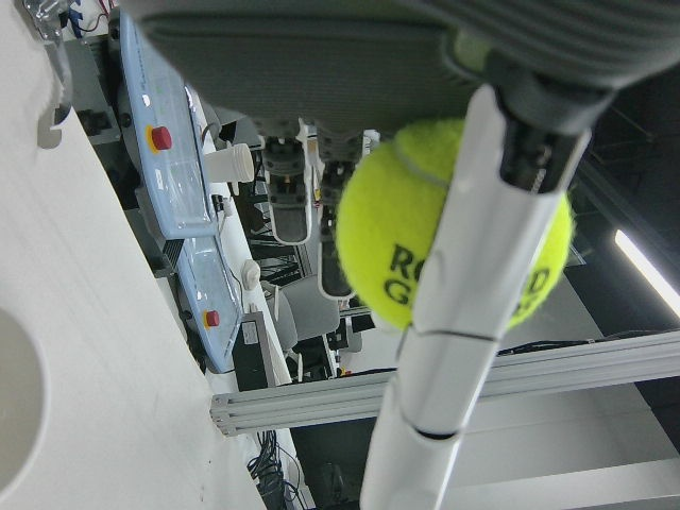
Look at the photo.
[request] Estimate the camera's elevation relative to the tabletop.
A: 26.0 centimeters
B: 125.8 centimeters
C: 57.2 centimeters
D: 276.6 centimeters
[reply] A
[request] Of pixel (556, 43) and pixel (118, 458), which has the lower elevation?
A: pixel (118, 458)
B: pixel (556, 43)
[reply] A
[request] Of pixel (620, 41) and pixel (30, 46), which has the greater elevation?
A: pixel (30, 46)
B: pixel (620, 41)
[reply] B
